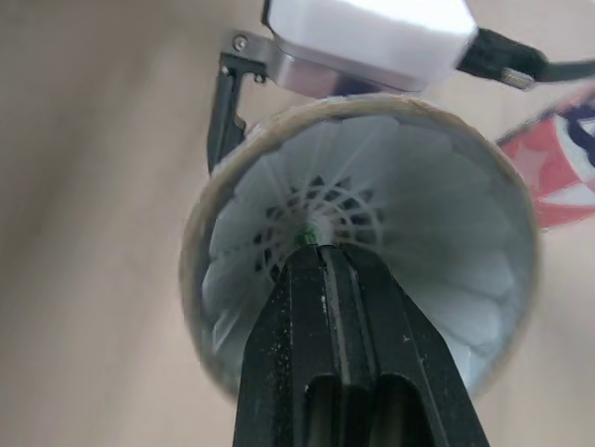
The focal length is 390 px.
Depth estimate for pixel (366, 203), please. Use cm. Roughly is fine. 11
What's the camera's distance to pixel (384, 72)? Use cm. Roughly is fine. 9
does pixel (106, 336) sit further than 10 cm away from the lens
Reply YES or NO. YES
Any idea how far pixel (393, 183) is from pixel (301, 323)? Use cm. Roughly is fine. 5
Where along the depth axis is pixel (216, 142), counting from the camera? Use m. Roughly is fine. 0.16
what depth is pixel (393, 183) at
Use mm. 102
